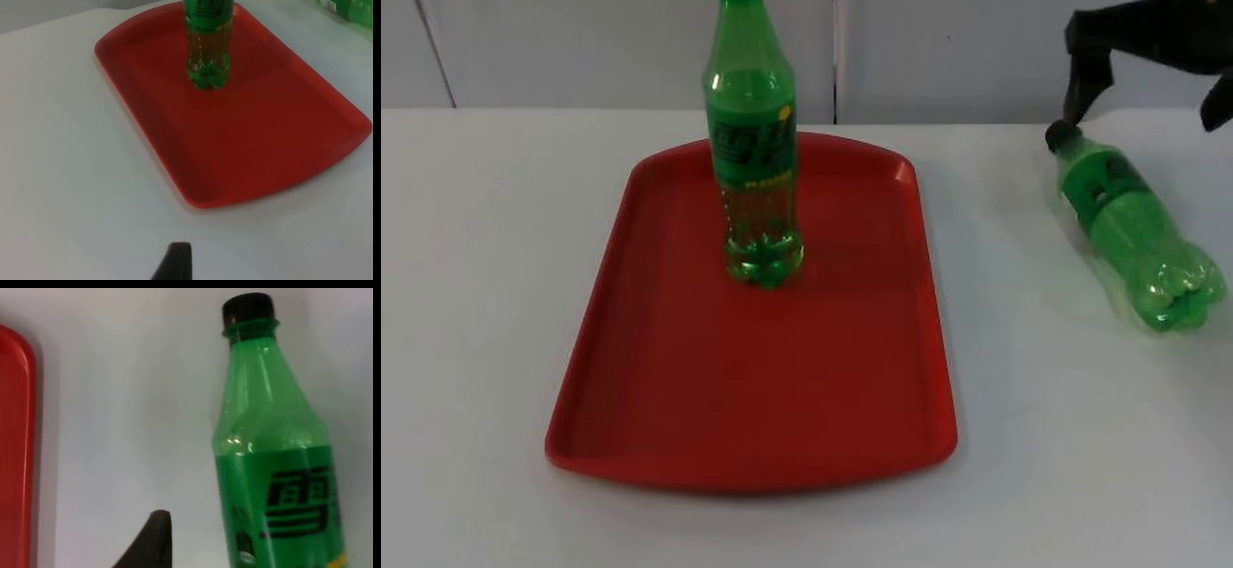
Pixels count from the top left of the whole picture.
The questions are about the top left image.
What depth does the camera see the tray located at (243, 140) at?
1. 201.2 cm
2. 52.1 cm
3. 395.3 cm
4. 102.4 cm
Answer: 2
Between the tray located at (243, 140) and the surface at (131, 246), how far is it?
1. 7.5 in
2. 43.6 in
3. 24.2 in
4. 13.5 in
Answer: 1
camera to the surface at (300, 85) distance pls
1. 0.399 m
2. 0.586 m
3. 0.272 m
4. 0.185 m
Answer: 2
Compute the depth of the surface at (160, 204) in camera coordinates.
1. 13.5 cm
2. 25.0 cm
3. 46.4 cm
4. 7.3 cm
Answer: 3
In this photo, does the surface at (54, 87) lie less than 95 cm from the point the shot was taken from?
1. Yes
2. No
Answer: 1
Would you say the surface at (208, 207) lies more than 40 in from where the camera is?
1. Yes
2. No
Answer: 2
